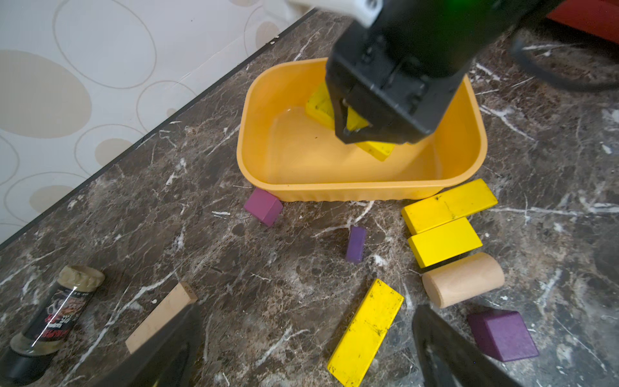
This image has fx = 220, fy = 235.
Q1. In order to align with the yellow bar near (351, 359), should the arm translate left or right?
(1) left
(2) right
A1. 2

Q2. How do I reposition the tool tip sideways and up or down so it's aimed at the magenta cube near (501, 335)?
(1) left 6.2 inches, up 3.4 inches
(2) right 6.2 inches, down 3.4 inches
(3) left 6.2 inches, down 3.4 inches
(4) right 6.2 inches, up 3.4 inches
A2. 2

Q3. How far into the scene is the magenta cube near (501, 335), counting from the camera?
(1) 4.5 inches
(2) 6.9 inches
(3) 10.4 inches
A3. 2

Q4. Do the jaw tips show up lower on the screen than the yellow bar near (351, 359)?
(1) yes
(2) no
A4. 2

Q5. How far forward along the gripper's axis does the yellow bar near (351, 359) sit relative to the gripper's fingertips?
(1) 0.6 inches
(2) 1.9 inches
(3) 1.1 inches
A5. 2

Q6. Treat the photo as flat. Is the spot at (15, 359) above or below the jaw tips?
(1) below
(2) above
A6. 1

